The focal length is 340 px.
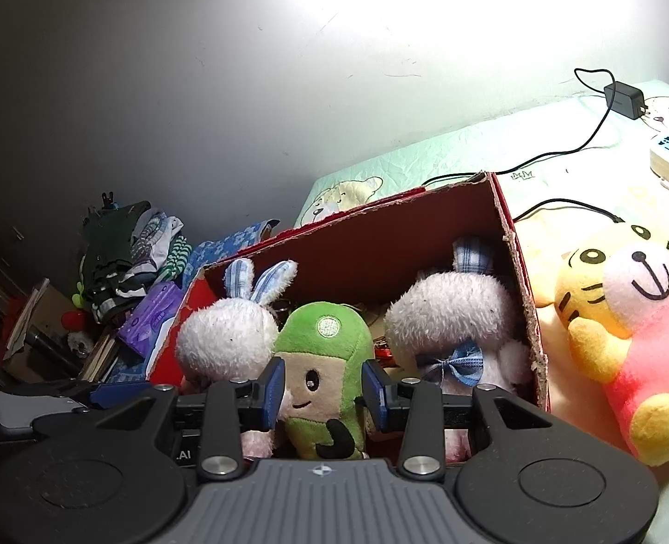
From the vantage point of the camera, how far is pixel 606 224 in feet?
0.884

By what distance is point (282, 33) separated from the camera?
48.7cm

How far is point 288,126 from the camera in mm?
626

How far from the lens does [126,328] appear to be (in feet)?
1.872

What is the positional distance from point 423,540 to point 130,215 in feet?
2.659

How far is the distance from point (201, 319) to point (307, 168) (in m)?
0.531

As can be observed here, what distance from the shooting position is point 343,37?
18.92 inches

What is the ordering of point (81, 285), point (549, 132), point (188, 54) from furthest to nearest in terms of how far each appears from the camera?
point (81, 285) → point (188, 54) → point (549, 132)

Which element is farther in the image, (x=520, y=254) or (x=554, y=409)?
(x=554, y=409)

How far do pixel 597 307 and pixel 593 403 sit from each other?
7.7 cm

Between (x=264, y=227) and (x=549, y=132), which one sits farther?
(x=264, y=227)

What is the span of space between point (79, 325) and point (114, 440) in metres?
1.048

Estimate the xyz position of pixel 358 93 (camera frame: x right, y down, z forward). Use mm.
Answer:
(44, -316, 554)

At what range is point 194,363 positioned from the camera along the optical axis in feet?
0.688

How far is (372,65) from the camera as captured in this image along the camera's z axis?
0.508 m

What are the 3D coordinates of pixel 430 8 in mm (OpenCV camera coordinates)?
(155, -418, 412)

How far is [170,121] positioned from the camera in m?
0.650

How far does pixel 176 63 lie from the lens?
0.544m

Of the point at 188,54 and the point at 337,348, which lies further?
the point at 188,54

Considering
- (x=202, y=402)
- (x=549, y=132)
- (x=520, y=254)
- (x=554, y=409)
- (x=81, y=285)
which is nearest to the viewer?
(x=202, y=402)

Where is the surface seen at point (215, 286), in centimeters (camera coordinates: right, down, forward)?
(-12.4, 1.5, 34.4)

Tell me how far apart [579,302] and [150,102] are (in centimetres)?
81.4

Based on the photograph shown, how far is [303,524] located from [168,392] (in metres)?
0.058
